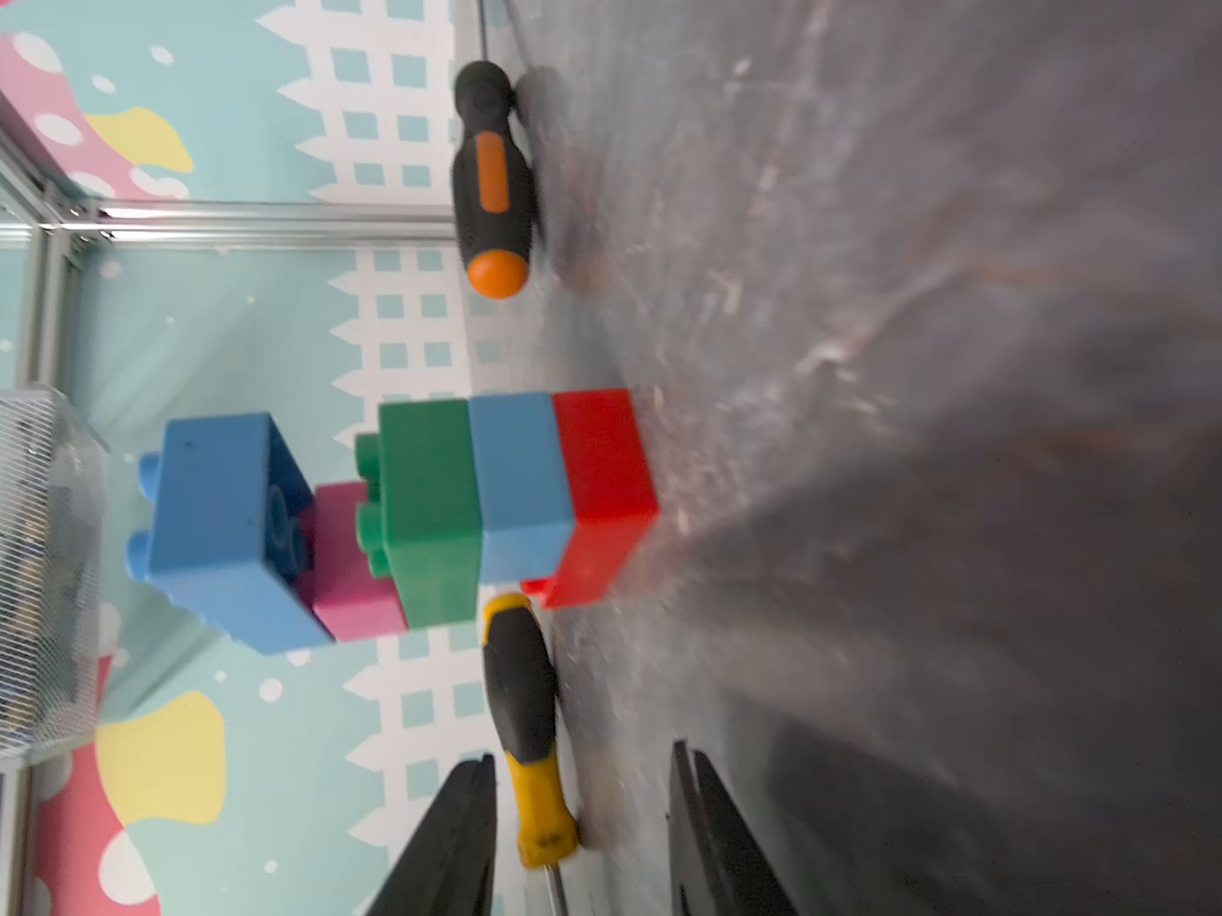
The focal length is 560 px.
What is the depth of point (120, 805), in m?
0.488
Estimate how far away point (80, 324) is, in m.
0.579
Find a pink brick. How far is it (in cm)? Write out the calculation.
Location: (358, 611)
Opposite edges: (319, 487), (363, 638)
Span in the image = sqrt((363 - 319)^2 + (638 - 487)^2) = 157 px
Real span ≈ 3.8 cm
Depth = focal length * real span / span in the image = 560 * 3.8 / 157 = 13.6 cm
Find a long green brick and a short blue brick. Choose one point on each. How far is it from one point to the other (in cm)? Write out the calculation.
Long green brick: at (418, 522), depth ≈ 11.1 cm
Short blue brick: at (523, 487), depth ≈ 11.8 cm
Offset in the image plane ≈ 2.1 cm
Depth offset = 11.8 - 11.1 = 0.7 cm
Distance = sqrt(offset in the image plane^2 + depth offset^2) = sqrt(2.1^2 + 0.7^2) = 2.2 cm
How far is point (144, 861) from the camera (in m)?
0.481
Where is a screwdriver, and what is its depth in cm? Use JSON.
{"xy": [490, 174], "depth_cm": 20.4}
